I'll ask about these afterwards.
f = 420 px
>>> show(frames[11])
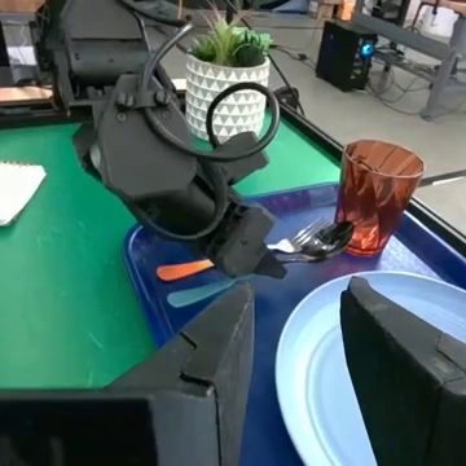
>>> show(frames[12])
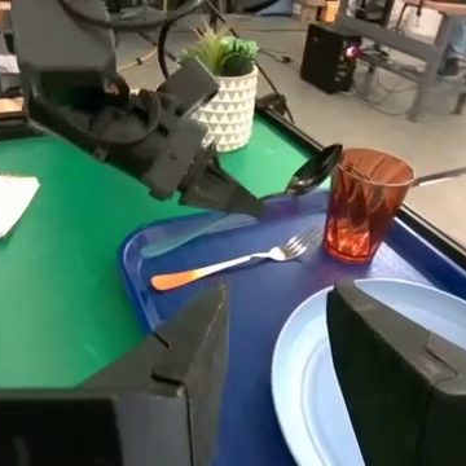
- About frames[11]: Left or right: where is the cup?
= right
